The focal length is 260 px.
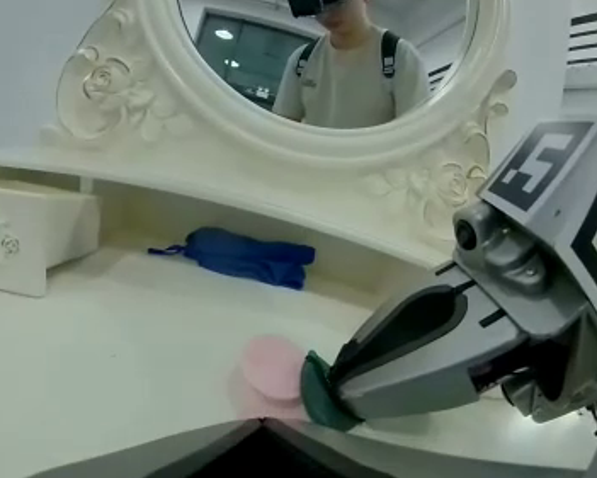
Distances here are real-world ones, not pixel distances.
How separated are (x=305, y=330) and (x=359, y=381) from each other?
0.101m

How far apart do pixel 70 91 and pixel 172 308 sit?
1.126ft

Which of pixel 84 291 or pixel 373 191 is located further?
pixel 373 191

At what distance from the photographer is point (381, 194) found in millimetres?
368

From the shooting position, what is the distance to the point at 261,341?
16.1 cm

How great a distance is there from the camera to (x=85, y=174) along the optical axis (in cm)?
18.9

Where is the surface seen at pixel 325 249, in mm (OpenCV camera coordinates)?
(37, 13, 352)

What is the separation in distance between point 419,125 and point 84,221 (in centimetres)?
40.7

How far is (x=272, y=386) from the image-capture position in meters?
0.126

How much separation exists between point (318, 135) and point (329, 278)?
19.1 centimetres

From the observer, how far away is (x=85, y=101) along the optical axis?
0.262 meters

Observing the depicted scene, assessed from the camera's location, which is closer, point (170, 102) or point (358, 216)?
point (170, 102)

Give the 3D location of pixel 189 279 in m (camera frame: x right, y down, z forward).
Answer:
(-0.107, 0.038, 0.235)

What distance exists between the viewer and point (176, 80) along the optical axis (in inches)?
10.97

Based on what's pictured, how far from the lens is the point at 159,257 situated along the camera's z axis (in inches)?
10.10

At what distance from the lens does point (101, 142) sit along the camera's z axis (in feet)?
0.940

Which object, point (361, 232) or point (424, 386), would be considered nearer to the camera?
point (424, 386)

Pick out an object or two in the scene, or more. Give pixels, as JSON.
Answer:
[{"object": "small cream drawer box", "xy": [12, 233]}]
